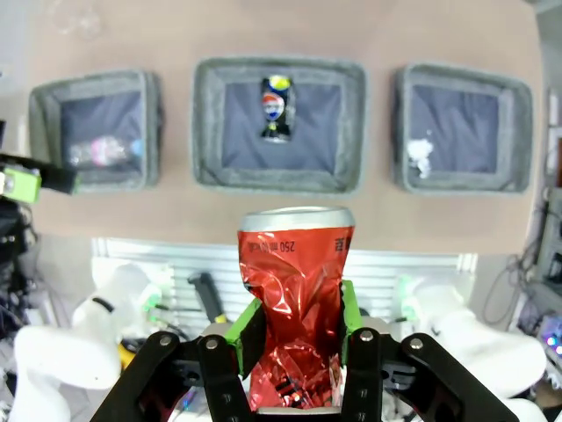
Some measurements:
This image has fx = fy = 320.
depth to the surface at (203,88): 53cm
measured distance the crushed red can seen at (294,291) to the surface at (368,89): 43cm
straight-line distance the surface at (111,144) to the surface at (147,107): 11cm
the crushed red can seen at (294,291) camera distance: 13cm
